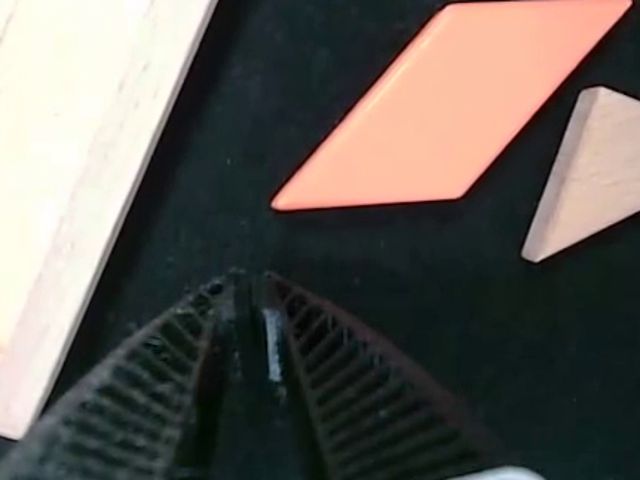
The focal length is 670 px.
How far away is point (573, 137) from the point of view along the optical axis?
134 millimetres

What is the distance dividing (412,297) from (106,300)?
6.0 centimetres

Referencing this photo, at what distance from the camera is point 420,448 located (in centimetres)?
9.1

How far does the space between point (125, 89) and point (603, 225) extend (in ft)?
0.316

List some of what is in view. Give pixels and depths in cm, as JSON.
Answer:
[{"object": "orange parallelogram", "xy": [456, 101], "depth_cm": 12.7}]

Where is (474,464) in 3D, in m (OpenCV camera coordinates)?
(0.020, 0.028, 0.088)

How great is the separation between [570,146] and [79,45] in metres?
0.097

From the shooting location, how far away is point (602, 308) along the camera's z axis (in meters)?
0.143

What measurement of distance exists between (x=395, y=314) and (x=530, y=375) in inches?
1.24

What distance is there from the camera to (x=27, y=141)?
125 millimetres

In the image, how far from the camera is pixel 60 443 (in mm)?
92

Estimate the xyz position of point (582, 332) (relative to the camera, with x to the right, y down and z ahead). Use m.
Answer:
(0.054, 0.019, 0.143)

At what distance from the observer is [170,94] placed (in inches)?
4.96

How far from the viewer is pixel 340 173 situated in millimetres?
127

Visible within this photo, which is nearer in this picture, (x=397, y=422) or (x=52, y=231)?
(x=397, y=422)

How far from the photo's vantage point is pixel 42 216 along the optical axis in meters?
0.127
